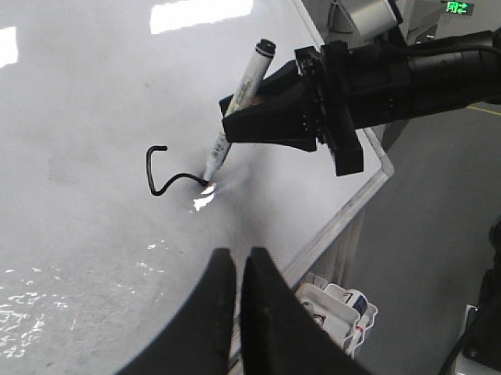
Pointing the TCP at the white marker means moving it in the image up.
Measured along the approach axis, the fingertips are short of the white marker by 23.2 centimetres.
Compared with the jaws, the white marker is off to the right.
